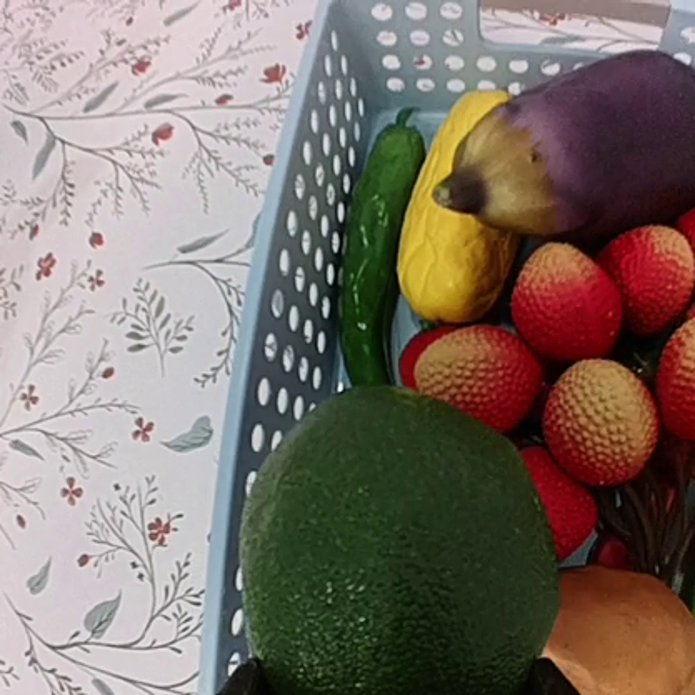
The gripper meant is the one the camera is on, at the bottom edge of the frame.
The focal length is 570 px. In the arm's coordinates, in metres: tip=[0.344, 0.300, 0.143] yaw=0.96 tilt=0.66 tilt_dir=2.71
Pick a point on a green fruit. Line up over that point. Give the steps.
Green fruit: pixel (397, 559)
Where the gripper would land: (394, 687)
Offset right in the picture ~ 0.004 m
Offset up in the picture ~ 0.025 m
Picture right, in the arm's axes = (cos(yaw), sin(yaw)) = (cos(0.96), sin(0.96)) = (0.574, 0.819)
Picture up, in the arm's axes = (-sin(yaw), cos(yaw)) = (-0.819, 0.574)
Move = offset right * picture right + offset up * picture up = 0.004 * (0.574, 0.819) + 0.025 * (-0.819, 0.574) = (-0.018, 0.018) m
New position = tip + move = (0.344, 0.300) + (-0.018, 0.018) = (0.326, 0.318) m
Distance to move = sqrt((-0.018)**2 + 0.018**2) = 0.025 m
Lined up to begin with (within 0.02 m)? 0.025 >= 0.02, so no
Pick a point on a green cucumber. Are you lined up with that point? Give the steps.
Green cucumber: pixel (397, 154)
Where the gripper would land: (394, 687)
Offset right in the picture ~ -0.008 m
Offset up in the picture ~ 0.182 m
Picture right, in the arm's axes = (cos(yaw), sin(yaw)) = (cos(0.96), sin(0.96)) = (0.574, 0.819)
Picture up, in the arm's axes = (-sin(yaw), cos(yaw)) = (-0.819, 0.574)
Move = offset right * picture right + offset up * picture up = -0.008 * (0.574, 0.819) + 0.182 * (-0.819, 0.574) = (-0.154, 0.098) m
New position = tip + move = (0.344, 0.300) + (-0.154, 0.098) = (0.190, 0.398) m
Distance to move = sqrt((-0.154)**2 + 0.098**2) = 0.183 m
Lined up (within 0.02 m)? 0.183 >= 0.02, so no
